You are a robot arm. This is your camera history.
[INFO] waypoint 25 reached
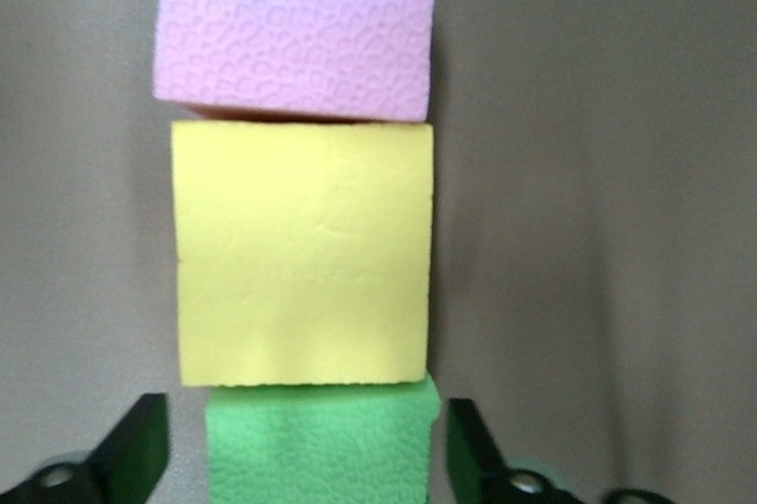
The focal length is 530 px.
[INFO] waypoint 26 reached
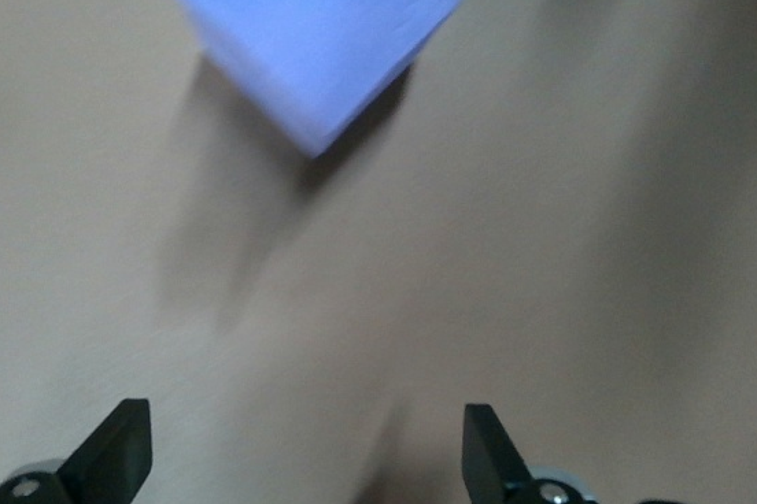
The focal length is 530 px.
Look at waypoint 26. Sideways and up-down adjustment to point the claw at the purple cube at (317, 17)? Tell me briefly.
About 3 mm right and 124 mm up.

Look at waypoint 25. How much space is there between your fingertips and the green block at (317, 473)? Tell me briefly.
approx 36 mm

